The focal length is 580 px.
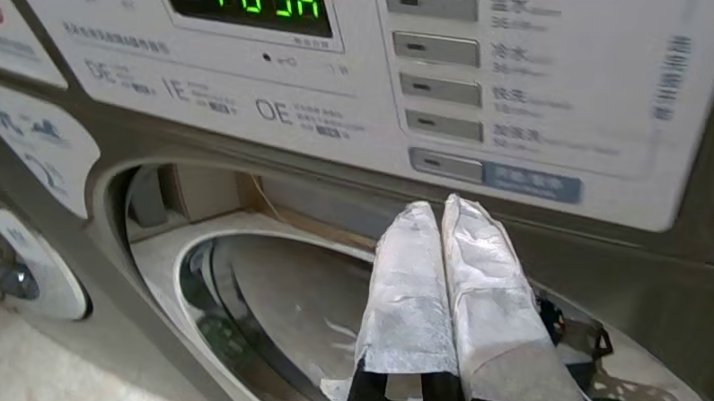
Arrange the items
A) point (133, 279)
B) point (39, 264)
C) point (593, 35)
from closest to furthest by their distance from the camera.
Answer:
point (593, 35) < point (133, 279) < point (39, 264)

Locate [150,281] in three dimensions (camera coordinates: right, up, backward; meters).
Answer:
(-0.203, -0.079, -0.577)

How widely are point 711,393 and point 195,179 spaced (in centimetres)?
31.5

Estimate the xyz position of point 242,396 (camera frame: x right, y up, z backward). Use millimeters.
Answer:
(-138, -235, -691)

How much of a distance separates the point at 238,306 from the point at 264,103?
0.395 m

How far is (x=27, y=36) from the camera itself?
31.4 cm

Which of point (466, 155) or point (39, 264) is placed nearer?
point (466, 155)

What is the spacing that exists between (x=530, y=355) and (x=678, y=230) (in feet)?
0.460

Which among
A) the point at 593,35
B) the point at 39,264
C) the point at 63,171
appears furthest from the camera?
the point at 39,264

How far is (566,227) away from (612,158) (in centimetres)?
4.2

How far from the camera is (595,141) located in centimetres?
18.4

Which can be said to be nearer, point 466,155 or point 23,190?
point 466,155

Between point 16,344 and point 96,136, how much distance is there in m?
1.272

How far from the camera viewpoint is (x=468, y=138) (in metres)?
0.209

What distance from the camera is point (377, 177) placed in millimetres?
252

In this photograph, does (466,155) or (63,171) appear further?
(63,171)

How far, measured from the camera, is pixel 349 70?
211 millimetres

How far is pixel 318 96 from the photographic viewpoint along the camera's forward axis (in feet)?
0.752

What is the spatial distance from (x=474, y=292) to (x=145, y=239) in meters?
0.458

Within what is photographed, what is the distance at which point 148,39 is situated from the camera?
25.7 cm

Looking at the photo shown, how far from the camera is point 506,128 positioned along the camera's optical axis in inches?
7.77

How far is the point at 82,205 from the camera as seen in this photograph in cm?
49.8

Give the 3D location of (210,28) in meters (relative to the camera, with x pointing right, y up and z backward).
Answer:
(-0.056, 0.067, -0.232)
